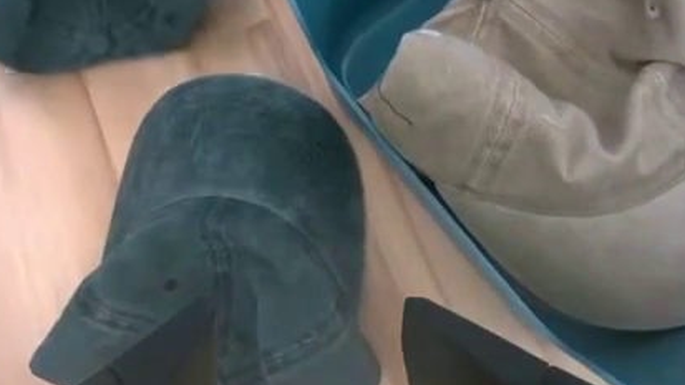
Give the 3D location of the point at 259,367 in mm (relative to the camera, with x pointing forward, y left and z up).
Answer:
(307, 49, -103)

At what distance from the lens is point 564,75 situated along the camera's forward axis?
0.858ft

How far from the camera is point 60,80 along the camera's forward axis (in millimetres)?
357

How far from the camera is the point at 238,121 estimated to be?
0.31 m

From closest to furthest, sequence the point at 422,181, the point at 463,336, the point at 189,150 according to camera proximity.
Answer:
the point at 463,336, the point at 422,181, the point at 189,150

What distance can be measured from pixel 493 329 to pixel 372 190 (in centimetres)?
10.8

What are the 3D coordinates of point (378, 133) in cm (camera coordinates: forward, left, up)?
(27.0, -1.7, 2.8)

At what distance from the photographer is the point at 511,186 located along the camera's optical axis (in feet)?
0.80

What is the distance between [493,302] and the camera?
1.070 ft

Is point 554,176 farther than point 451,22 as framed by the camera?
No

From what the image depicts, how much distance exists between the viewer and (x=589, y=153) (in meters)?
0.23

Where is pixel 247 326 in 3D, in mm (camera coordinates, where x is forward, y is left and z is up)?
(315, 57, -80)

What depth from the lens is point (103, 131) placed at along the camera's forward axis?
34.9cm

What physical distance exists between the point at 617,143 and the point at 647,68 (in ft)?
0.12

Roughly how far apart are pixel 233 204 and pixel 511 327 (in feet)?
0.58

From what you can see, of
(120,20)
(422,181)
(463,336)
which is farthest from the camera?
(120,20)

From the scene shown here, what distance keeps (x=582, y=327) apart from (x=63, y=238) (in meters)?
0.32

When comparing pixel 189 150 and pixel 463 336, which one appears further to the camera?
pixel 189 150

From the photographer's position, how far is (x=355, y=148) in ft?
1.14

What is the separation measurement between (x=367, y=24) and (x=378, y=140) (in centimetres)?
11.7

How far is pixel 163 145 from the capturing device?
0.32 meters

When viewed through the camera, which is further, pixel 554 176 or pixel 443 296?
pixel 443 296
